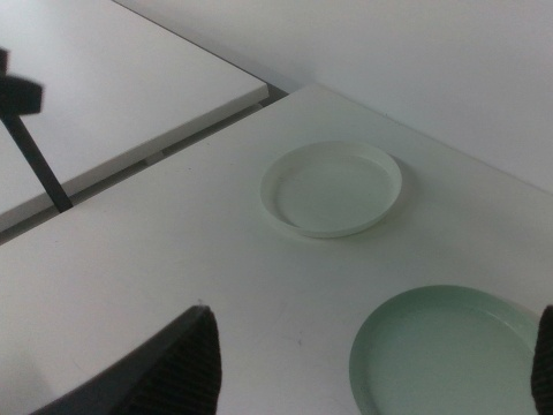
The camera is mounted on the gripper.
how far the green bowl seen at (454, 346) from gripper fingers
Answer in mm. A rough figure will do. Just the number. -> 410
